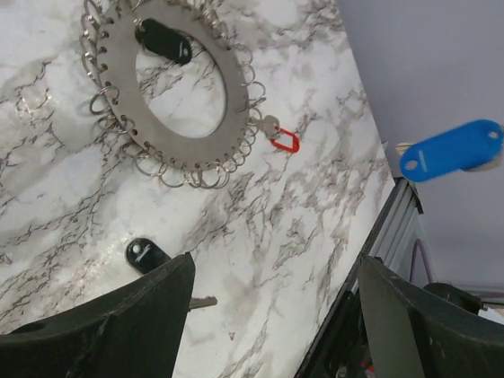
- What's the camera depth reading for the blue key?
- 16.2 cm
- Tell me how long the black tag at <160, 39> is, end to end.
- 4.8 cm
- Please tell me the depth of the black tag at <160, 39> as seen from the camera.
- 26.3 cm
